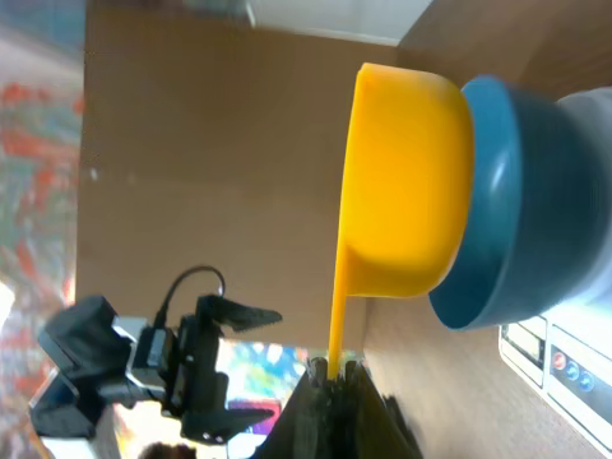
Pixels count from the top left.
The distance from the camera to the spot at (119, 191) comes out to 1093 mm.
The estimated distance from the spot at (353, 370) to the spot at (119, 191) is 1125 mm.
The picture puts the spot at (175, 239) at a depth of 1108 mm.
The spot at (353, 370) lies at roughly 84 mm from the camera.
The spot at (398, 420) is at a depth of 717 mm.
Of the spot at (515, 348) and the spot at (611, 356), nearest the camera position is the spot at (611, 356).
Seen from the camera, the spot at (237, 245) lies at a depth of 1108 mm.
